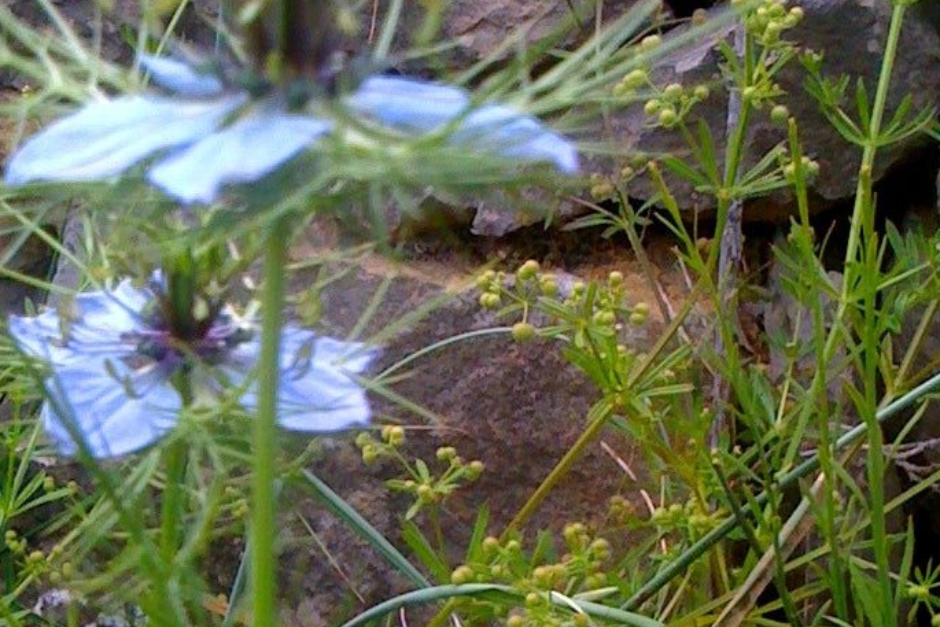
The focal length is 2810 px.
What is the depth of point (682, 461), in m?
0.499
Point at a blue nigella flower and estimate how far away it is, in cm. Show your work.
Position in the image: (265, 131)
Endpoints: (8, 159), (560, 135)
Span in the image = √((560 - 8)² + (159 - 135)²) = 553 px
Real span ≈ 5.3 cm
Depth = focal length · real span / span in the image = 2810 · 5.3 / 553 = 26.9 cm
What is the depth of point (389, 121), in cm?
27.2
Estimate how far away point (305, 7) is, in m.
0.276
